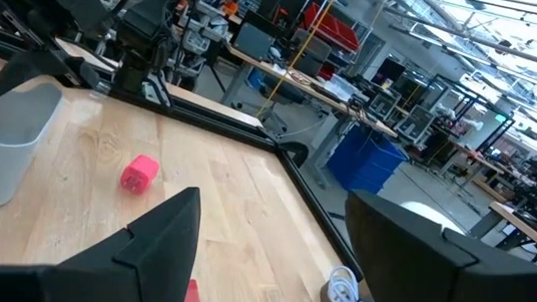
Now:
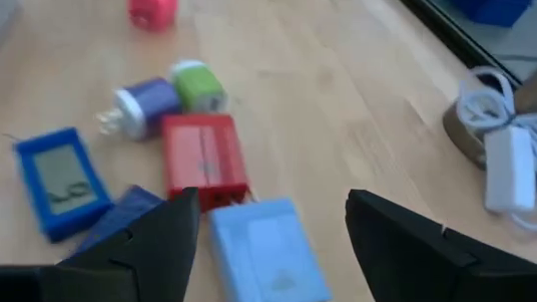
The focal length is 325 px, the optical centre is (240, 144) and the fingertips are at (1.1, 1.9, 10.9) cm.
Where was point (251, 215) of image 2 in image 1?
out of view
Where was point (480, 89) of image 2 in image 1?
[340, 277]
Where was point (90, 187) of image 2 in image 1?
out of view
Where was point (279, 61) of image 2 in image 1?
[219, 232]
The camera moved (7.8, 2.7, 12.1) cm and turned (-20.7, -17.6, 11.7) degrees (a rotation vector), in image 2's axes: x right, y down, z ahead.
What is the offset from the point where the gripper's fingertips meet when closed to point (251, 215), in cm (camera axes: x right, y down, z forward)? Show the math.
In image 1: out of view, so can't triangulate
Depth by eye: about 16.7 cm
Right of the camera = (x - centre x) * depth / focal length = (251 - 240) * 16.7 / 325 = 0.6 cm
Down from the camera = (y - centre y) * depth / focal length = (215 - 144) * 16.7 / 325 = 3.6 cm
From the fingertips = (right, down, depth) - fingertips = (0.6, 3.6, 16.7) - (1.1, 1.9, 10.9) = (-0.5, 1.7, 5.8) cm
Would the fingertips close on that exact spot? no
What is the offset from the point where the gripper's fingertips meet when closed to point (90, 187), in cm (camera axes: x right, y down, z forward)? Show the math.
In image 1: out of view, so can't triangulate
Depth by eye: about 17.8 cm
Right of the camera = (x - centre x) * depth / focal length = (90 - 240) * 17.8 / 325 = -8.2 cm
Down from the camera = (y - centre y) * depth / focal length = (187 - 144) * 17.8 / 325 = 2.4 cm
From the fingertips = (right, down, depth) - fingertips = (-8.2, 2.4, 17.8) - (1.1, 1.9, 10.9) = (-9.3, 0.5, 6.9) cm
Would the fingertips close on that exact spot? no
